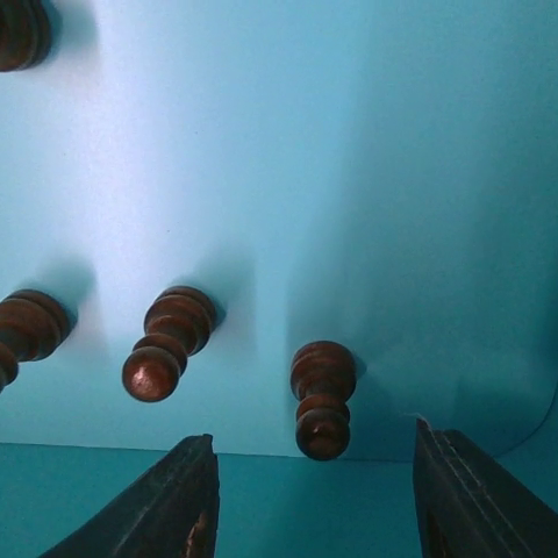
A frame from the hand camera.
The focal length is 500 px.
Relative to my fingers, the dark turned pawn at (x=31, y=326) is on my left.
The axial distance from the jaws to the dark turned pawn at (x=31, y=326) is 22 mm.
